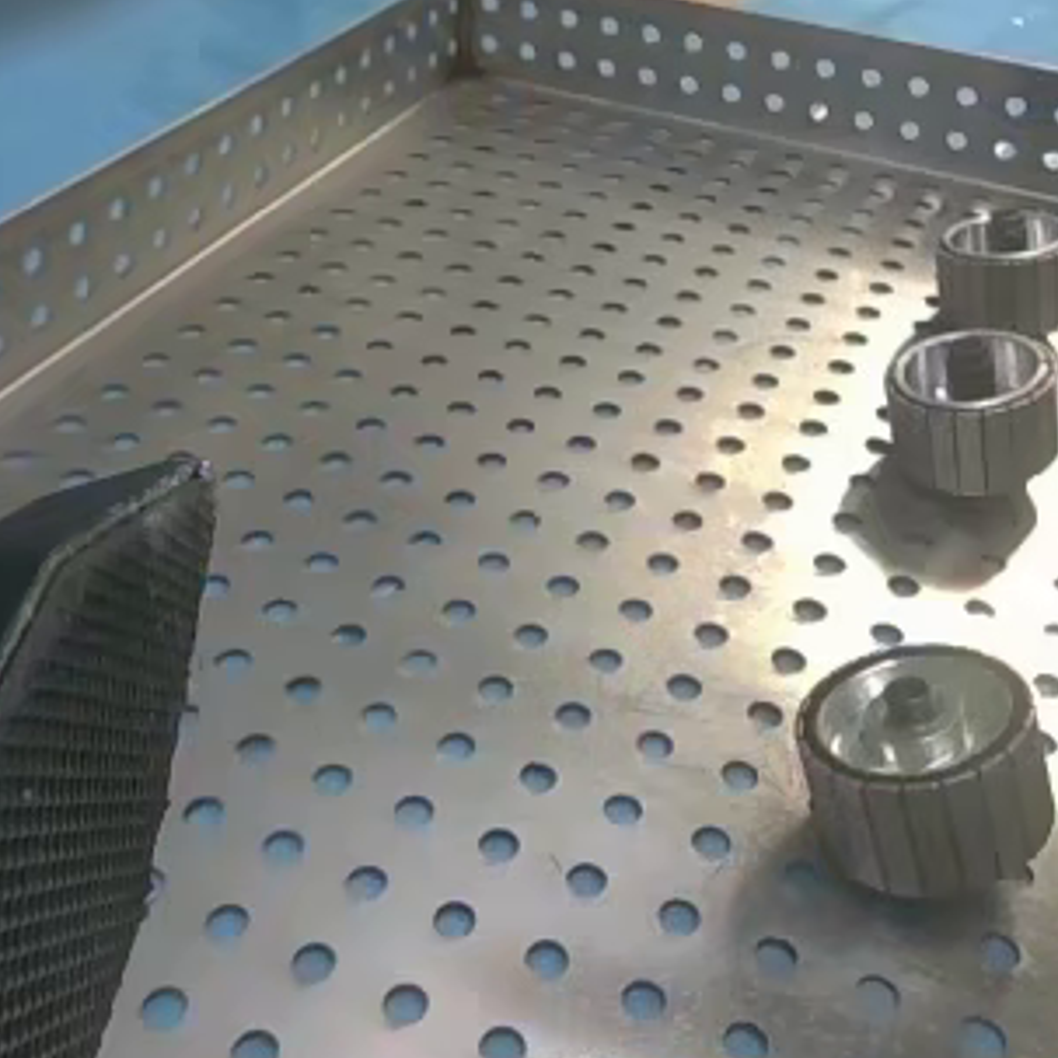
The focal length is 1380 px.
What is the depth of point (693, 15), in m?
0.443
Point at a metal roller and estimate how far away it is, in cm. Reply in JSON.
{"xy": [920, 741], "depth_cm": 20.2}
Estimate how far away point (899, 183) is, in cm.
41.9
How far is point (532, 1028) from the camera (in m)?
0.185
